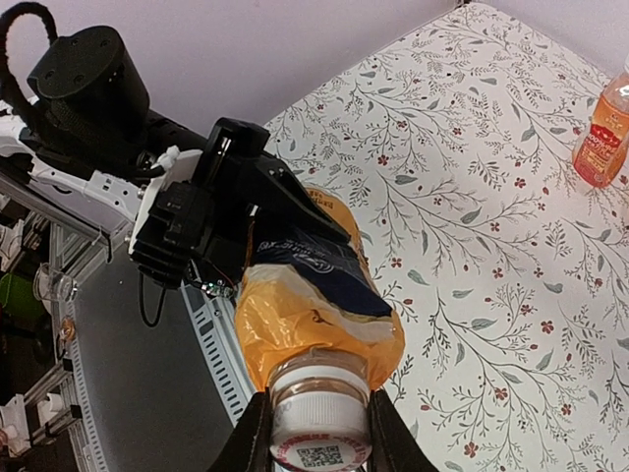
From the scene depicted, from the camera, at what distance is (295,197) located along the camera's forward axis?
203 mm

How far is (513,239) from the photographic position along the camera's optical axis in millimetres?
378

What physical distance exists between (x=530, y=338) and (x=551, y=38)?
0.581 meters

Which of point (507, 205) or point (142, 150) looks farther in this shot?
point (507, 205)

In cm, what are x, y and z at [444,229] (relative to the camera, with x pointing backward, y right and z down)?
(-41.8, 16.9, -0.6)

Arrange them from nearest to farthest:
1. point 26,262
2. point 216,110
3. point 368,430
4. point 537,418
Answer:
point 368,430, point 537,418, point 216,110, point 26,262

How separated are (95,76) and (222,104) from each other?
1.618 feet

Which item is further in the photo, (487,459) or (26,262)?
(26,262)

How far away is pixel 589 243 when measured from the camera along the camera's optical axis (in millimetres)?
334

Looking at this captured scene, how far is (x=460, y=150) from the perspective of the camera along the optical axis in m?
0.453

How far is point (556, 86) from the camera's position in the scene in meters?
0.431

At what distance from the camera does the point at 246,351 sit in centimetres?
10.7

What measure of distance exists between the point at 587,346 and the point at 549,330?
0.056 m

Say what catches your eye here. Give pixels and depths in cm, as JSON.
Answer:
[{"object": "bottle", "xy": [315, 295], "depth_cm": 11.9}, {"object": "cap", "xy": [321, 407], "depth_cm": 7.8}]

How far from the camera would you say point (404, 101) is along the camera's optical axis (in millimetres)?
526

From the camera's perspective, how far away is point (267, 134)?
208mm

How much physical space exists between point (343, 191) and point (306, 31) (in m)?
0.336

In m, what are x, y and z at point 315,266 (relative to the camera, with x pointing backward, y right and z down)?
(-0.143, 0.000, 0.014)
